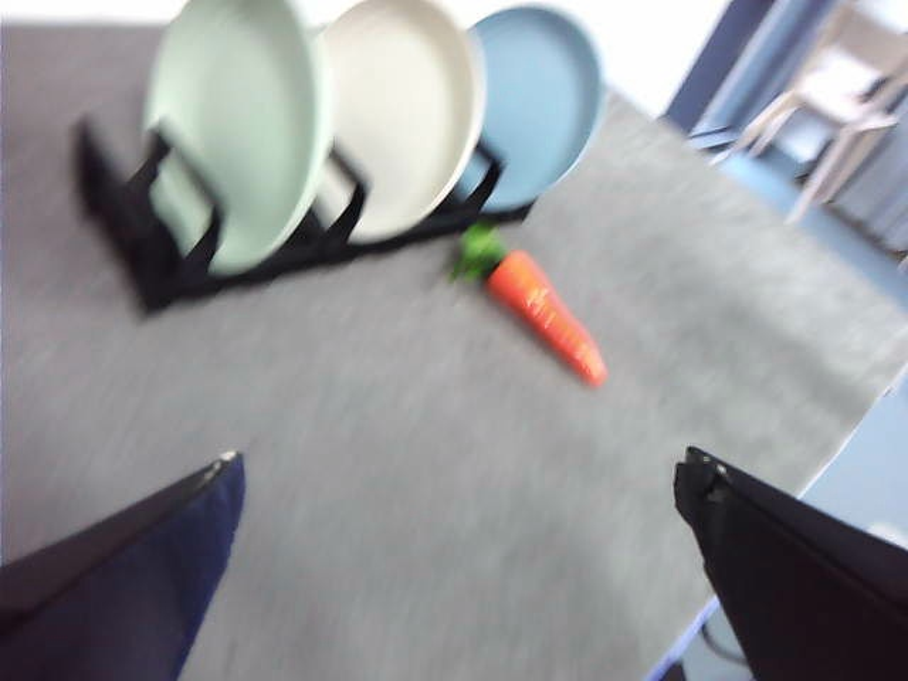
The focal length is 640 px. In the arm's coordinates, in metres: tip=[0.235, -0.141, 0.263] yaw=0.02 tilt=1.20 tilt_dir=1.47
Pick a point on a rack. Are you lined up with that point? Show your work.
Rack: at (158, 256)
Spot straight below the gripper: below the picture
Error right in the picture ≈ -0.158 m
Error up in the picture ≈ 0.294 m
Picture right, in the arm's axes = (cos(yaw), sin(yaw)) = (cos(0.02), sin(0.02)) = (1.000, 0.020)
Picture up, in the arm's axes = (-sin(yaw), cos(yaw)) = (-0.020, 1.000)
Move = error right · picture right + error up · picture up = -0.158 · (1.000, 0.020) + 0.294 · (-0.020, 1.000) = (-0.164, 0.291) m
Target = tip + move = (0.235, -0.141) + (-0.164, 0.291) = (0.071, 0.150) m
Distance to move = √((-0.164)² + 0.291²) = 0.334 m
Lined up (within 0.02 m)? 0.334 ≥ 0.02, so no
